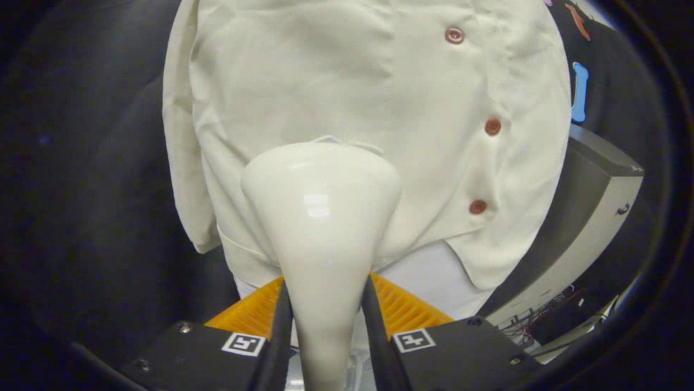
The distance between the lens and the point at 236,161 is 0.146 meters.
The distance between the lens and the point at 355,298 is 0.117 meters.
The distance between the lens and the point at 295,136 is 0.139 meters.
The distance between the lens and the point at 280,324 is 0.085 meters.
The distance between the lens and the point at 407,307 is 0.099 meters.
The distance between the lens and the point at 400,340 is 0.065 meters.
